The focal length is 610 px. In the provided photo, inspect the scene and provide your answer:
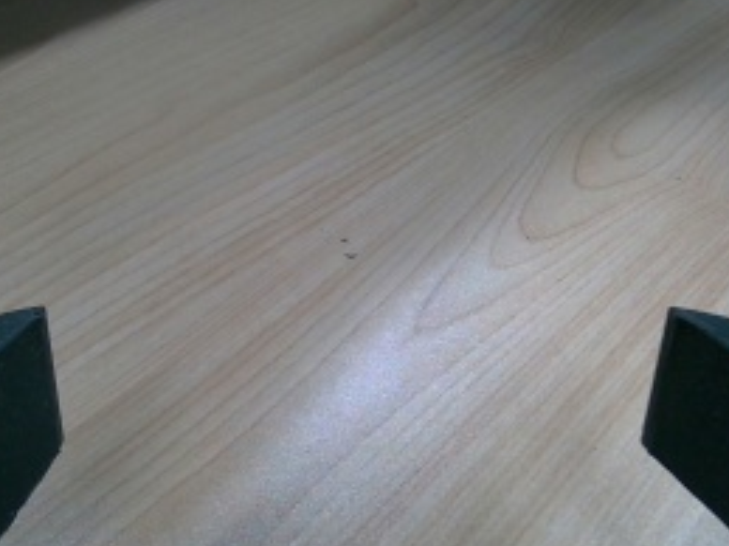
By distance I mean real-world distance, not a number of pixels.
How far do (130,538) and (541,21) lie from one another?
10.56 inches

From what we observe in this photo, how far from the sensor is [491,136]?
0.740ft

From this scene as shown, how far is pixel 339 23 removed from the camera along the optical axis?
0.933ft

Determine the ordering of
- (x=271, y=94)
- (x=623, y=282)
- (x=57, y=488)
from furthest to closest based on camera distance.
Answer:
(x=271, y=94) → (x=623, y=282) → (x=57, y=488)

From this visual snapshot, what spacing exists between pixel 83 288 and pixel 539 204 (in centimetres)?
14.2

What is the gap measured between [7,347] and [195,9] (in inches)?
10.29

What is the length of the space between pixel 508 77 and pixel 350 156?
81 millimetres

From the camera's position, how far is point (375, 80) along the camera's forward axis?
250mm

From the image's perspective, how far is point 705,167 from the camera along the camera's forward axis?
8.50 inches

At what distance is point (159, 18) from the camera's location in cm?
28.8

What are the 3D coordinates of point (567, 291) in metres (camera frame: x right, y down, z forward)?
(0.055, 0.005, 0.177)

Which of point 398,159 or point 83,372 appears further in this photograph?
point 398,159

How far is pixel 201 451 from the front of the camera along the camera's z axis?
139mm

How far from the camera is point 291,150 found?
0.713 feet

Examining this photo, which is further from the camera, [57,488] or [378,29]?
[378,29]

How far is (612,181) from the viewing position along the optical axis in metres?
0.210

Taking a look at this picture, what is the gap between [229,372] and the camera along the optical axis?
154 mm

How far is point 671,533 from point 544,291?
0.220 ft

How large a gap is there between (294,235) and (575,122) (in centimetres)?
11.5

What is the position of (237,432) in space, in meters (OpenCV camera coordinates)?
(-0.030, 0.038, 0.143)

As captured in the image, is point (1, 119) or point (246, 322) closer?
point (246, 322)

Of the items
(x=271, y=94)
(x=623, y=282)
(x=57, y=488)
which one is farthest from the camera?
(x=271, y=94)

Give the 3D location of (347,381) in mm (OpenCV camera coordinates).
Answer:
(-5, 27, 154)
